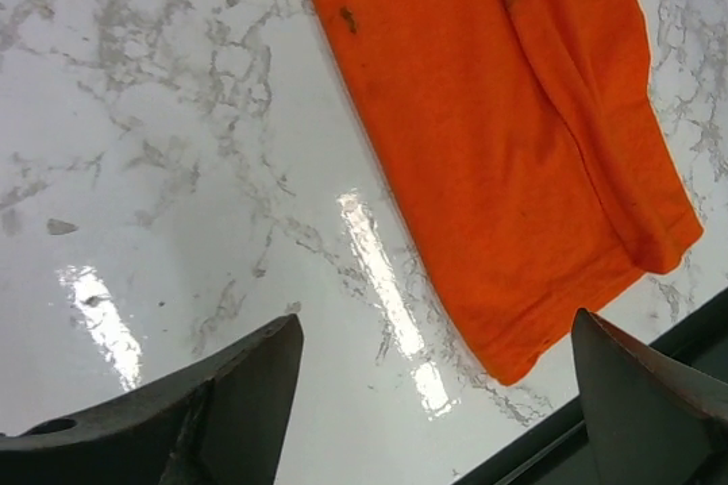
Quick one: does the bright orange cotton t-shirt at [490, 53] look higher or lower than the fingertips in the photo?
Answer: higher
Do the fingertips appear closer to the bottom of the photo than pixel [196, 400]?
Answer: no
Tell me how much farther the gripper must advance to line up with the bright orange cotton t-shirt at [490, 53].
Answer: 7.8 inches
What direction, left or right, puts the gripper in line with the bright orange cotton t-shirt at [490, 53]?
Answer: right
